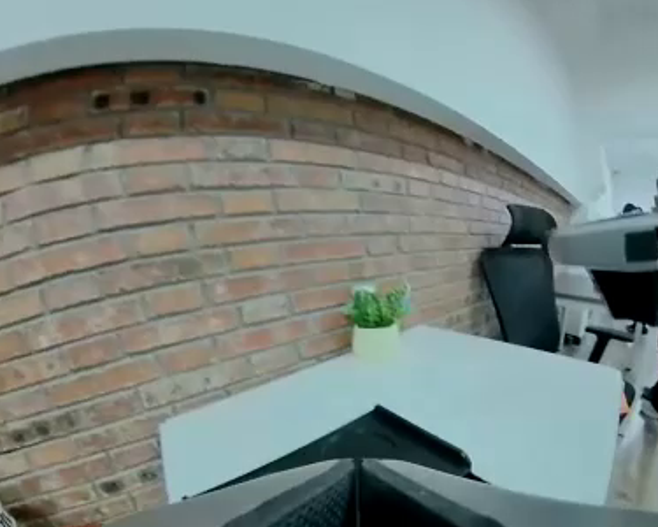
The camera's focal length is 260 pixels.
- depth of the point at (118,310): 0.449 metres.
- the point at (360,188)/the point at (530,167) farther from lens: The point at (530,167).
- the point at (550,308) observed depth: 1.062 metres.
- the point at (546,434) to the point at (118,310) straight line: 0.778 metres.
- farther target (the point at (546,434), the point at (486,278)): The point at (486,278).
- the point at (385,364) z-depth: 0.611 metres.
